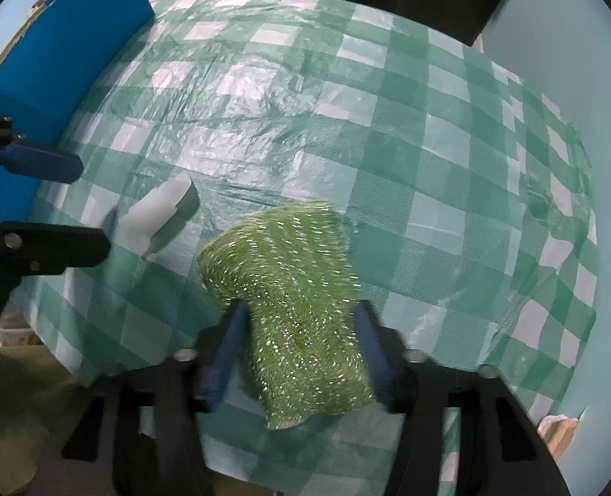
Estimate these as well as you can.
The spot at pixel (153, 263) is at a depth of 12.9 cm.
In this image, the depth of the glittery green scrubbing cloth located at (293, 293) is roughly 11.3 cm.
The camera sees the spot at pixel (295, 216) at a depth of 12.1 cm.
Measured from the camera, the spot at pixel (128, 295) is 12.7 cm away.
As the crow flies, the glittery green scrubbing cloth located at (293, 293) to the spot at pixel (360, 221) is 5.1 cm.
The Euclidean distance from the spot at pixel (153, 263) to the spot at pixel (167, 238) measures 1.7 cm.
The spot at pixel (360, 221) sits 13.1 cm from the camera.
The spot at pixel (167, 238) has a depth from the camera of 13.1 cm.
